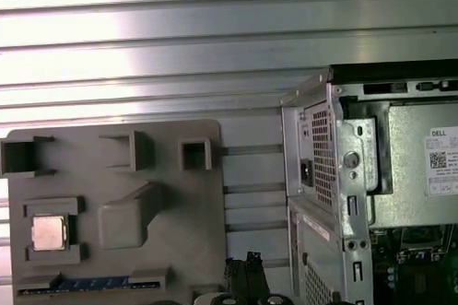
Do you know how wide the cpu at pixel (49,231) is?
approximately 3.4 cm

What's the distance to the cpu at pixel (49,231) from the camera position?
approximately 35.6 cm

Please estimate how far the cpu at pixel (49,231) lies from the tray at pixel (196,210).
approximately 14.6 cm

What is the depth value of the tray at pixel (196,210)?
approximately 37.5 cm

